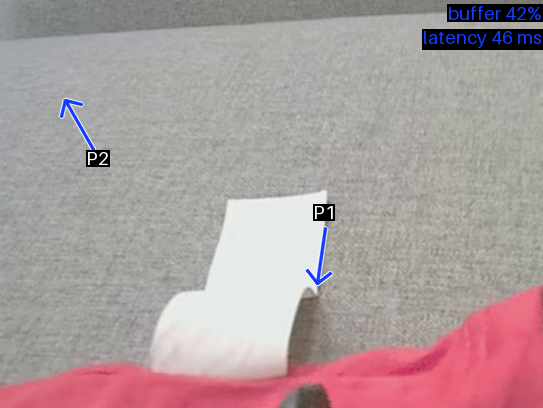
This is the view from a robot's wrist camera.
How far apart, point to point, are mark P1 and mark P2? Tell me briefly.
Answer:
Around 0.128 m, point to point.
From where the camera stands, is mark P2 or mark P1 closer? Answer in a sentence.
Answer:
Mark P1 is nearer the lens.
